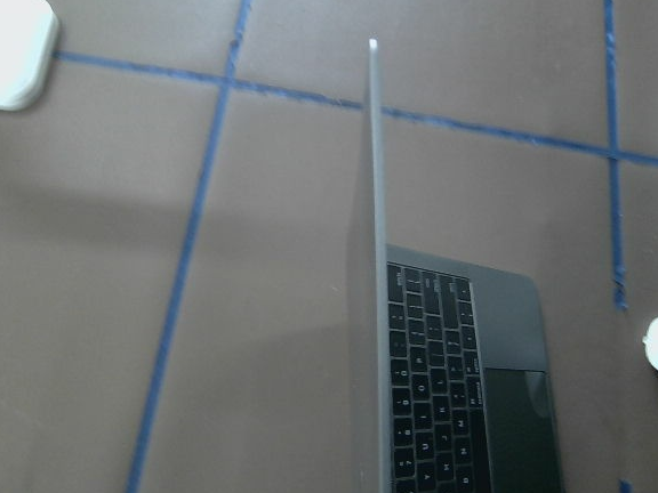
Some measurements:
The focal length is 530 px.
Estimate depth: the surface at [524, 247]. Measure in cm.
The surface at [524, 247] sits 49.1 centimeters from the camera.
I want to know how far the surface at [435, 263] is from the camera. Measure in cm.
The estimated depth of the surface at [435, 263] from the camera is 47.4 centimeters.
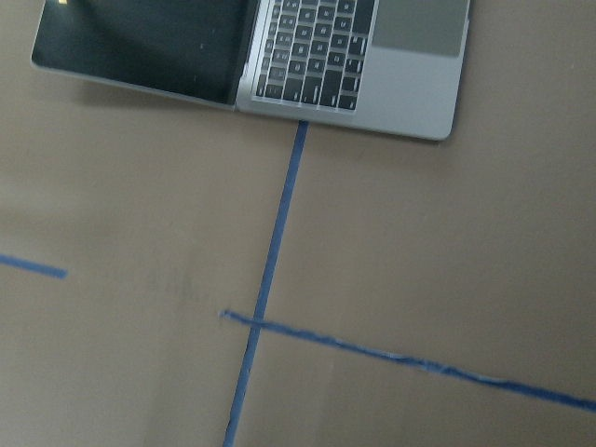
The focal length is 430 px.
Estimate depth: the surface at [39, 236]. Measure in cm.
The surface at [39, 236] sits 45.4 centimeters from the camera.
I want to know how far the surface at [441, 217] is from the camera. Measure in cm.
The estimated depth of the surface at [441, 217] from the camera is 41.2 centimeters.
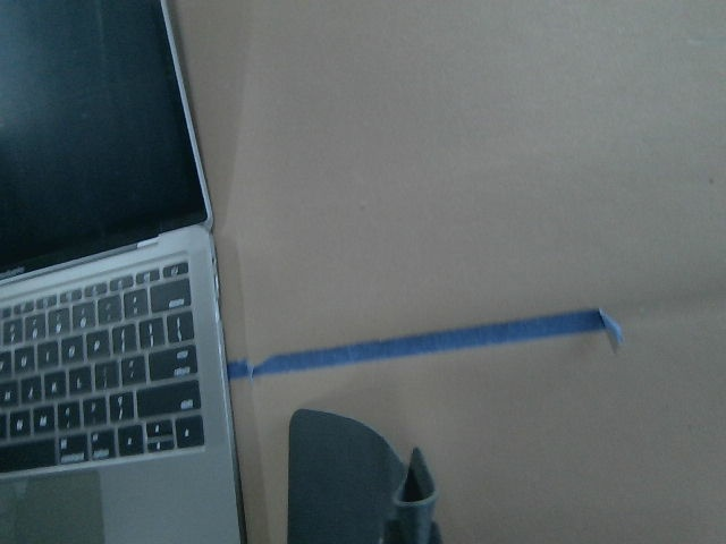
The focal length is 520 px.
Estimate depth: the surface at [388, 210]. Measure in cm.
The surface at [388, 210] sits 27.3 centimeters from the camera.
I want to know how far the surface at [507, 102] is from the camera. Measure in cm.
The estimated depth of the surface at [507, 102] from the camera is 26.2 centimeters.
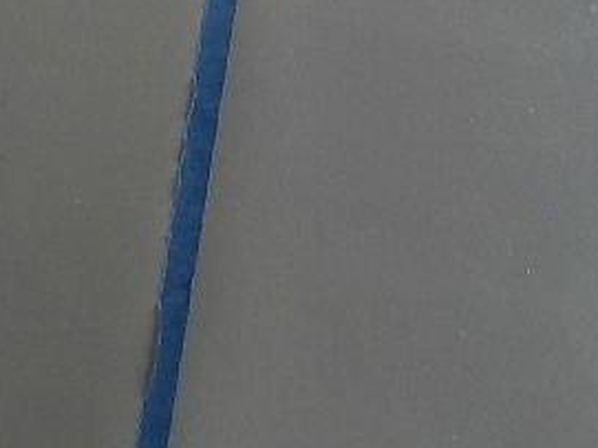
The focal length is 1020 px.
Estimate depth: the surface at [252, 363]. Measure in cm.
The surface at [252, 363] sits 32.7 centimeters from the camera.
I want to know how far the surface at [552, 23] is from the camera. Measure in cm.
The estimated depth of the surface at [552, 23] from the camera is 32.1 centimeters.
